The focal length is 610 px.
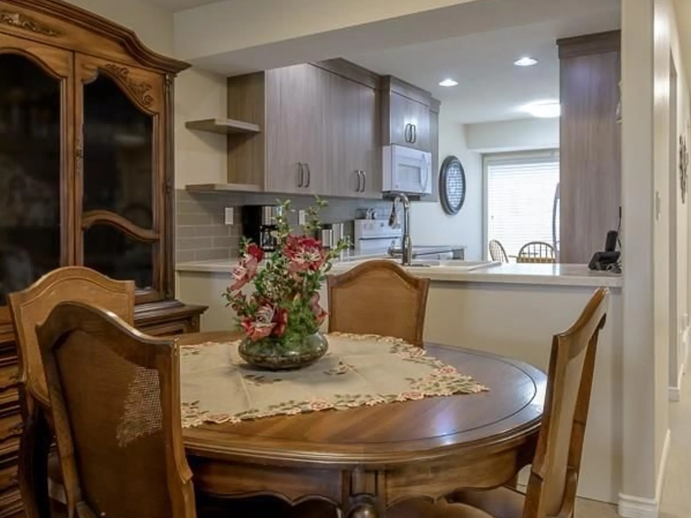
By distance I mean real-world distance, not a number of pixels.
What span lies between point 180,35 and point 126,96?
101 cm

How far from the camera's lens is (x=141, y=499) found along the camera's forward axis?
49.4 inches

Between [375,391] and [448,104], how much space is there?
536cm

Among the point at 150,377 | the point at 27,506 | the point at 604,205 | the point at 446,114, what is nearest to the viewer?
the point at 150,377

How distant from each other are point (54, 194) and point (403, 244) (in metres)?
3.40

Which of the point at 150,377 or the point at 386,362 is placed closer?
the point at 150,377

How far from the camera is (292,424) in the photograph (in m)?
1.36

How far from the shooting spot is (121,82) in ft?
9.17

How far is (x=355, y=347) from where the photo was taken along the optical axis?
83.0 inches

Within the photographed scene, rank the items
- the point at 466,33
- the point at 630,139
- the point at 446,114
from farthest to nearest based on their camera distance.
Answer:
the point at 446,114 > the point at 466,33 > the point at 630,139

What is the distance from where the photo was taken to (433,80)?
5416 mm

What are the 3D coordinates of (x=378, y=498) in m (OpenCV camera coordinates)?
(0.07, 0.47, 1.23)

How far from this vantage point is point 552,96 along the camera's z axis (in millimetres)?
5936

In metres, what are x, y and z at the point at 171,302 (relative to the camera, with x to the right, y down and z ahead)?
(-0.84, 0.20, 3.07)

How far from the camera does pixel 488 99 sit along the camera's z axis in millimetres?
6232

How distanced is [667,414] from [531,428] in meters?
2.39

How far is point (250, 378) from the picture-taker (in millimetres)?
1722

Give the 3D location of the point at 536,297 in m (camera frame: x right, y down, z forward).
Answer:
(0.86, 0.17, 2.66)

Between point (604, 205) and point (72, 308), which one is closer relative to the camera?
point (72, 308)

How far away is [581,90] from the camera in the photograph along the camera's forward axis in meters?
4.16

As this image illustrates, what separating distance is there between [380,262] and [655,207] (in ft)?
3.63

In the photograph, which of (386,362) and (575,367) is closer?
(575,367)

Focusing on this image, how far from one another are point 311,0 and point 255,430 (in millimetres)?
2460
